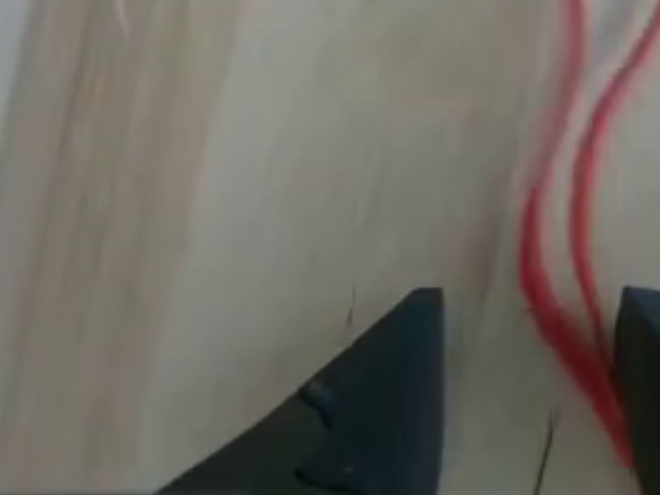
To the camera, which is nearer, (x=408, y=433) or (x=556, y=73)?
(x=408, y=433)

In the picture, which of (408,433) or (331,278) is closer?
(408,433)

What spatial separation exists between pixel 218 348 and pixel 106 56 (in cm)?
4.4

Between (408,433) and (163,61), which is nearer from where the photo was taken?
(408,433)

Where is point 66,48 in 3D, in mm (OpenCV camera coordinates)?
(-37, -28, 121)

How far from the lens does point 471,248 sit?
107mm

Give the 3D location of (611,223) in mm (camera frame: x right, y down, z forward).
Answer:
(37, -3, 102)

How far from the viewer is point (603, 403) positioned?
0.102 metres

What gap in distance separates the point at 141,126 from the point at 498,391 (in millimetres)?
61

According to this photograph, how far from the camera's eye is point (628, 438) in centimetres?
9.9

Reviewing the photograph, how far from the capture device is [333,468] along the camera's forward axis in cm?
6.4

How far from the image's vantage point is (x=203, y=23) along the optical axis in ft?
0.383

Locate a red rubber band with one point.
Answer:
(611, 76)

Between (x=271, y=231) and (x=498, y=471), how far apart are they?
0.143 feet

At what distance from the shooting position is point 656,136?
0.102m

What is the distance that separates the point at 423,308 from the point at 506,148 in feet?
0.084

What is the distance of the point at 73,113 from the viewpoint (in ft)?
0.397

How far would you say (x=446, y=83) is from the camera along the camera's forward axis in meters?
0.110
